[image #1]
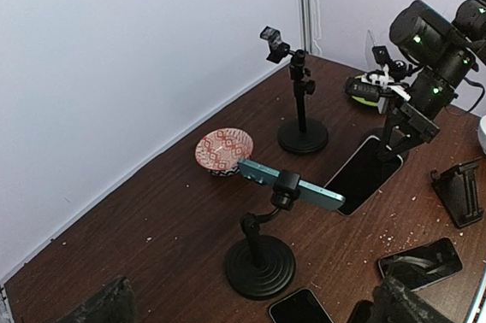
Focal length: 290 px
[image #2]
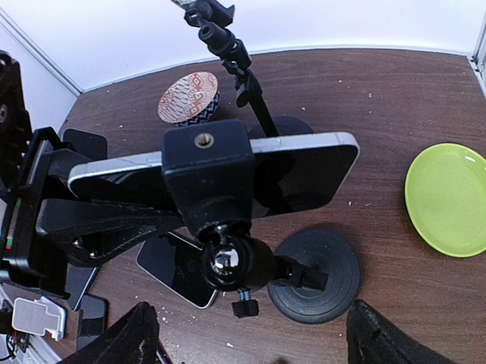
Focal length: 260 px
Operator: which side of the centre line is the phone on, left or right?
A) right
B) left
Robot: B)
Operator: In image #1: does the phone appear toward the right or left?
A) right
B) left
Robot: A)
